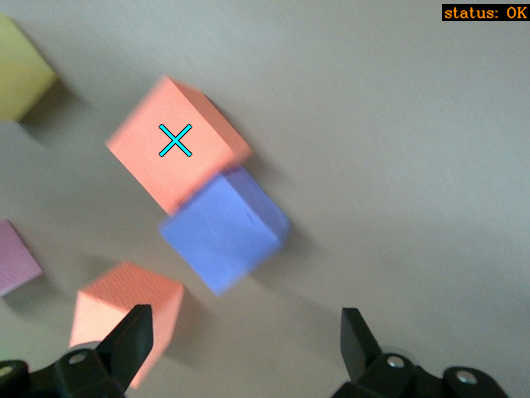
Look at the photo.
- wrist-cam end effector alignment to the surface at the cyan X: left: 0.05 m; up: 0.10 m
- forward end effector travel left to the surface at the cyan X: 0.04 m
